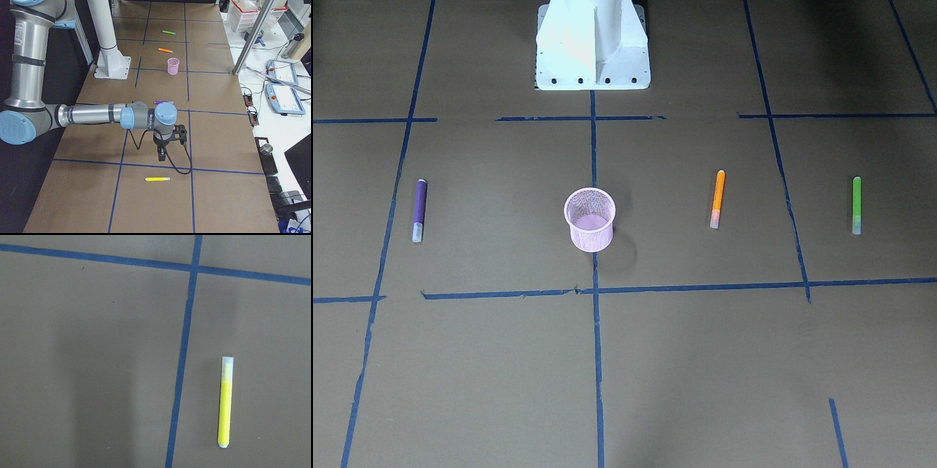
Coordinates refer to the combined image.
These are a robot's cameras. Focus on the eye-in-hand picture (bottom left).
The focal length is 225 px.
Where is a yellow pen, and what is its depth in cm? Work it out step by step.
Position in the image: (225, 401)
Edges: (222, 447), (228, 356)
Apparent span = sqrt((228 - 222)^2 + (447 - 356)^2) = 91 px
Real span ≈ 13.6 cm
Depth = focal length * real span / apparent span = 225 * 13.6 / 91 = 33.6 cm
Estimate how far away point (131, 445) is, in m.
0.340
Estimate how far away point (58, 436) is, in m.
0.341
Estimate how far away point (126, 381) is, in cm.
33.4
